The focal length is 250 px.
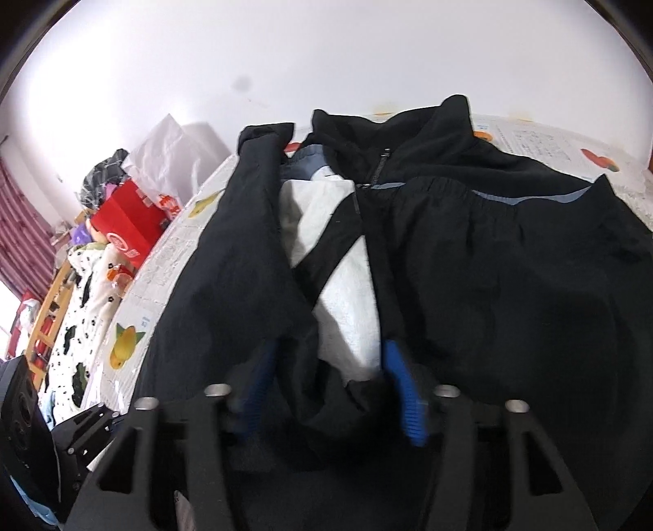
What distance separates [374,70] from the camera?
30.3 cm

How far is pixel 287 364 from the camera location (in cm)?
10.7

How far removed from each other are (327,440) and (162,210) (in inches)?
27.34

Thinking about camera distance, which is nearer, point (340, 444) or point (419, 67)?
point (340, 444)

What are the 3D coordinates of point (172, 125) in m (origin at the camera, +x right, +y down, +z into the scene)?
(-0.393, -0.370, 0.447)

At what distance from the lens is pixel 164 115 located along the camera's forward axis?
42.4 centimetres

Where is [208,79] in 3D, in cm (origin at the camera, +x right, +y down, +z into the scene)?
(-25.1, -39.6, 34.8)

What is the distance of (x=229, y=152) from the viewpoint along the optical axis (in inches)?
19.92

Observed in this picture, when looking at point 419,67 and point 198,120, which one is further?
point 198,120

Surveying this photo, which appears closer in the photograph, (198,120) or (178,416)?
(178,416)

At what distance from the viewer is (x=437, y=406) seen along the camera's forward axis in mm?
65

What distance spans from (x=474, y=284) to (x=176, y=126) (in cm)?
67.5

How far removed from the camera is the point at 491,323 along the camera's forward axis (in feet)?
0.383

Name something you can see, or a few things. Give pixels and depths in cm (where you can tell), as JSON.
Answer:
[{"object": "large black zip jacket", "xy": [489, 253]}, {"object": "red box", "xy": [126, 228], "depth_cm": 51.7}]

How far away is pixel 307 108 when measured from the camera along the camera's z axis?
1.277 ft

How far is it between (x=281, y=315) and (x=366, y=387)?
0.052 meters

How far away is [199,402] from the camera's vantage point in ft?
0.203

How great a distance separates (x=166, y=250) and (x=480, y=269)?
0.438m
